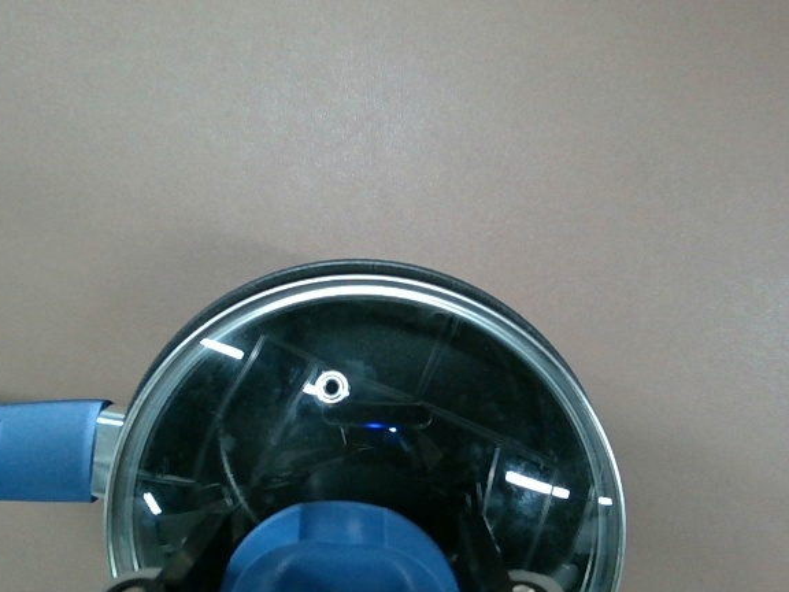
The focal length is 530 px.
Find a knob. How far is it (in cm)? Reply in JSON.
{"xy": [341, 583], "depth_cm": 12.1}
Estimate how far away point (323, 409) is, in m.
0.154
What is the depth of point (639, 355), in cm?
24.8
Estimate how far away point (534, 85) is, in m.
0.231
